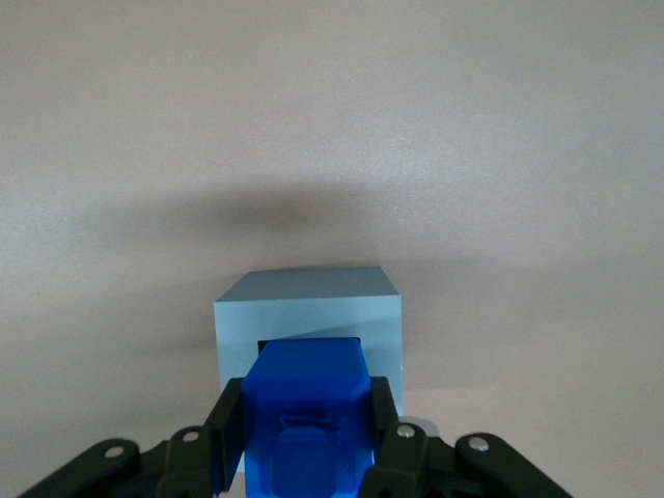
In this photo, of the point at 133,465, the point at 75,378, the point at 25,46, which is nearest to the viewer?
the point at 133,465

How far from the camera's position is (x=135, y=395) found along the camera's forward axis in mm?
281

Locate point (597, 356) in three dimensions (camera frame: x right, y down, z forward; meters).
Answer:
(0.185, 0.076, 0.281)

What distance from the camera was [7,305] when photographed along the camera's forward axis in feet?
0.891

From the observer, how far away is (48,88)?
25.3cm

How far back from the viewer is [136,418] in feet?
0.930

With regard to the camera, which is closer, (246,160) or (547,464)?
(246,160)

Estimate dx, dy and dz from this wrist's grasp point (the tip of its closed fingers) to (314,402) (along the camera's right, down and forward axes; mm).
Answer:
(2, 0, -15)

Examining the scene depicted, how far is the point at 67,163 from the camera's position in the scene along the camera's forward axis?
0.260 meters

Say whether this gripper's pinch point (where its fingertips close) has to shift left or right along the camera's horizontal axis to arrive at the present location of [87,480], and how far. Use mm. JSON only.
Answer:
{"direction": "left", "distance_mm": 47}

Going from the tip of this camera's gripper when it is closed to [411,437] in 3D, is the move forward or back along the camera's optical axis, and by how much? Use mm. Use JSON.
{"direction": "back", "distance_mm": 53}

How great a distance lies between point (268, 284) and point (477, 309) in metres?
0.146

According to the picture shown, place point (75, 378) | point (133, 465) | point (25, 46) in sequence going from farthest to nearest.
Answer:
point (75, 378) → point (25, 46) → point (133, 465)

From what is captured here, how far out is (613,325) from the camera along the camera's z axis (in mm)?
278

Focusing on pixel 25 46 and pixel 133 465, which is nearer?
pixel 133 465

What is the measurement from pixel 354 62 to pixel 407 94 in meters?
0.039

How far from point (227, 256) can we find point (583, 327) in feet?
0.826

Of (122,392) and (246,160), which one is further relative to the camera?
(122,392)

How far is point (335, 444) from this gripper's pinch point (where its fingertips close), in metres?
0.025

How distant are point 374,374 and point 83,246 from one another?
0.211 metres

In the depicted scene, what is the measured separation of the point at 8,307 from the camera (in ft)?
0.892

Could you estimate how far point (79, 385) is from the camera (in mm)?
280

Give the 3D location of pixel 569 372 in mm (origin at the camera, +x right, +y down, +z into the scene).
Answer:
(166, 88, 282)

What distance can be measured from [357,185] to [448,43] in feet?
0.350

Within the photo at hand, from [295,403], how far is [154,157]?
196mm

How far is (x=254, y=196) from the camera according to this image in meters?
0.264

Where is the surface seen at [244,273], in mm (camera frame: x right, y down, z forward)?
(-62, 16, 271)
